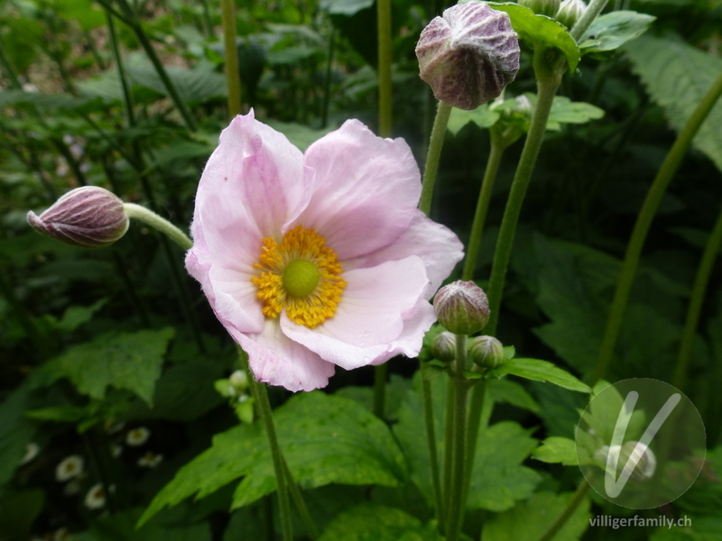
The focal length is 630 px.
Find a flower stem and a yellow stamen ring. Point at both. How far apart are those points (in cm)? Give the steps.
Flower stem: at (522, 179), depth ~ 13.1 cm
Yellow stamen ring: at (299, 278), depth ~ 14.1 cm
Offset across the image ~ 5.2 cm
Depth offset = 14.1 - 13.1 = 1.0 cm
Total distance = sqrt(offset across the image**2 + depth offset**2) = sqrt(5.2**2 + 1.0**2) = 5.3 cm
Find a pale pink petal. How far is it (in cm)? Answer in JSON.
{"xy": [365, 314], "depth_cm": 13.8}
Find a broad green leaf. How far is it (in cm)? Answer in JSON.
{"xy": [305, 451], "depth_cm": 16.7}
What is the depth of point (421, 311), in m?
0.125
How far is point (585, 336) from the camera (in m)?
0.238
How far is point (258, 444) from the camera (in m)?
0.170
